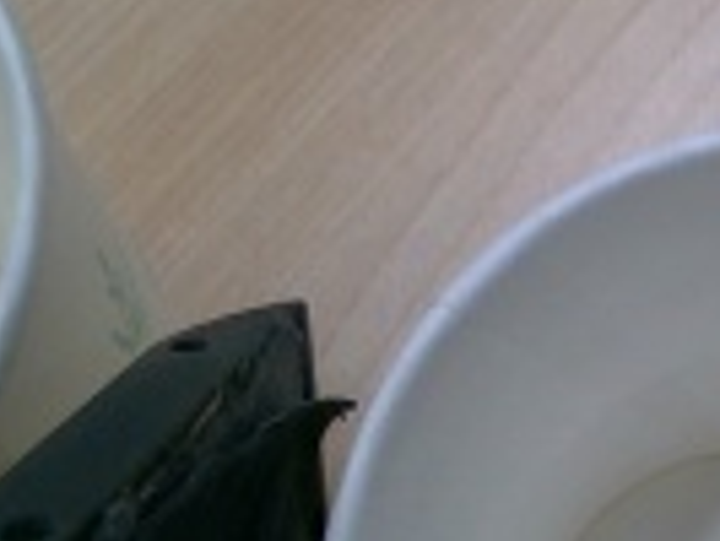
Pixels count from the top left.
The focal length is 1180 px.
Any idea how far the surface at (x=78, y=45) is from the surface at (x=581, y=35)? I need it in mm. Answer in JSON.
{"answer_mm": 76}

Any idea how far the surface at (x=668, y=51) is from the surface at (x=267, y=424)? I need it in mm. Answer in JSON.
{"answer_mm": 114}

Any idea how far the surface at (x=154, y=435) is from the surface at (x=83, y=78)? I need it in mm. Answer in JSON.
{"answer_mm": 125}

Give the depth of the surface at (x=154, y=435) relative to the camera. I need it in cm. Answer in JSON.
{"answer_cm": 7.9}

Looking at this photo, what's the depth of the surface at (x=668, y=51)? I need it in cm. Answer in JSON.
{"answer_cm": 17.9}

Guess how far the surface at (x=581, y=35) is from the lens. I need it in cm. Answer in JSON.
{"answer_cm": 18.3}

